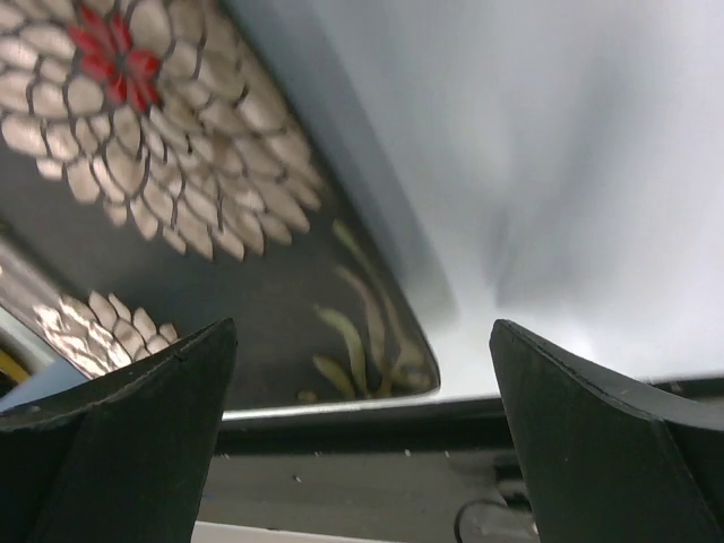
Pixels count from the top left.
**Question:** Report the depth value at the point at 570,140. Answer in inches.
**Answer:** roughly 4.6in

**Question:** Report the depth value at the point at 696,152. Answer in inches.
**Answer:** roughly 4.4in

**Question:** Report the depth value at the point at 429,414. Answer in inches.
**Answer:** roughly 9.0in

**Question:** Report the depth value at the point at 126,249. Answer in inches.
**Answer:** roughly 7.3in

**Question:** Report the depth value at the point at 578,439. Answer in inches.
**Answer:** roughly 3.4in

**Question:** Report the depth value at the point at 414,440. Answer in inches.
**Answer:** roughly 9.6in

